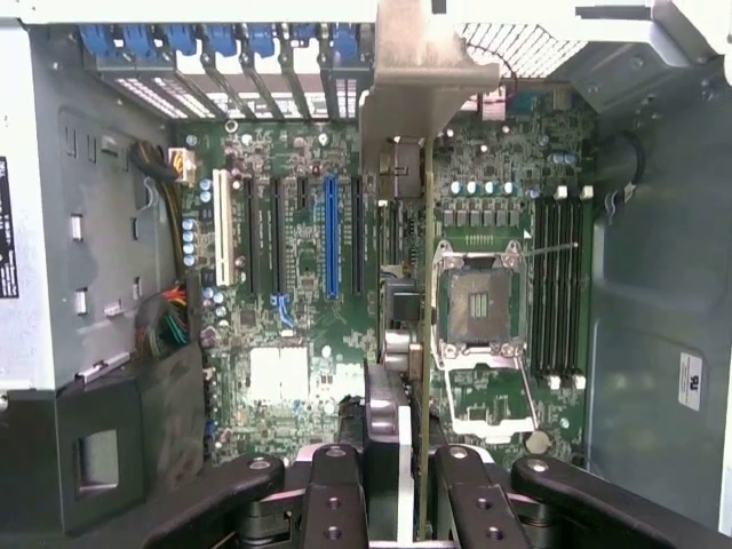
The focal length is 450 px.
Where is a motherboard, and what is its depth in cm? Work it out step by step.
Position in the image: (287, 379)
Edges: (201, 293), (588, 277)
Size in the image = √((588 - 201)² + (293 - 277)²) = 387 px
True size ≈ 30.4 cm
Distance from the camera = focal length · true size / size in the image = 450 · 30.4 / 387 = 35.3 cm
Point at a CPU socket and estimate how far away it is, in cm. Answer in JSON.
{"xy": [479, 302], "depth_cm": 35.5}
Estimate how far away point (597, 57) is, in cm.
25.7
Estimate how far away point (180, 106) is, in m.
0.300
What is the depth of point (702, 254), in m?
0.240
